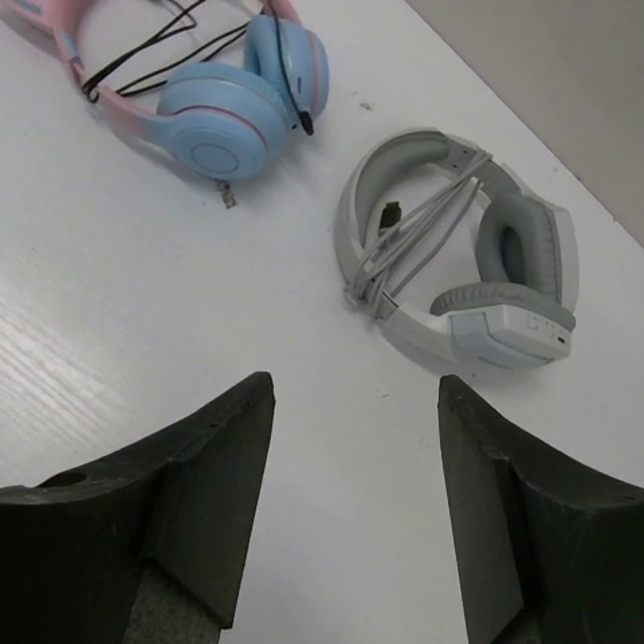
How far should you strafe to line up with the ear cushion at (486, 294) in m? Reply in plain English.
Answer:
Should be 0.087 m to the right.
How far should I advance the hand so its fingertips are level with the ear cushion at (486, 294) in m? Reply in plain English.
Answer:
About 0.181 m along the axis.
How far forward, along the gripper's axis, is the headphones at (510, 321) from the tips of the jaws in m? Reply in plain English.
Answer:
The headphones at (510, 321): 0.161 m.
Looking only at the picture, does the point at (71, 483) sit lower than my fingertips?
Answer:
Yes.
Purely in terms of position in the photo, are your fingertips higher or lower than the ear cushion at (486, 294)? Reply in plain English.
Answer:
The fingertips are lower in the photo.
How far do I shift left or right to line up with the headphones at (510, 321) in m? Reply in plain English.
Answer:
0.103 m to the right to line up with the headphones at (510, 321).
